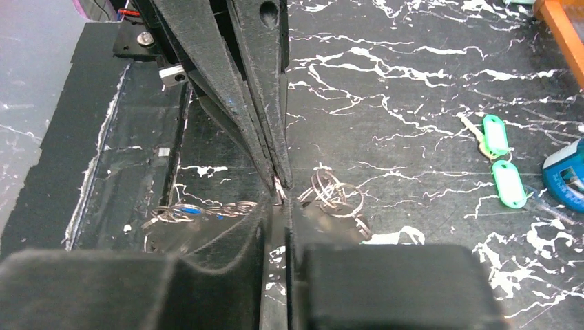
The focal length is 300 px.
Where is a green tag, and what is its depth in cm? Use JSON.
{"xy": [507, 179], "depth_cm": 27.6}
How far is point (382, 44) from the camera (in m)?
0.353
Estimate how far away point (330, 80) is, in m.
0.324
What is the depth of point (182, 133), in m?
0.290
